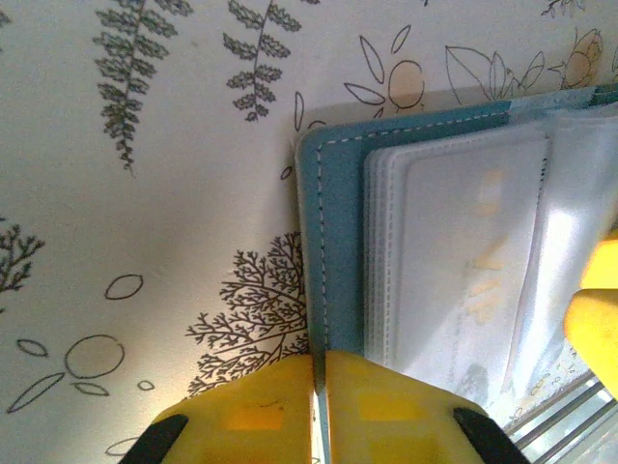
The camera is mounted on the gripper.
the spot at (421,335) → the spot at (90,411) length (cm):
7.4
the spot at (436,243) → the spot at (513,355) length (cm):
7.5
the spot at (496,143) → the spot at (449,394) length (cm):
5.6
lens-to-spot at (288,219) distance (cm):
7.7
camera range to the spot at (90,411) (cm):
6.8
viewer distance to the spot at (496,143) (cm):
8.7
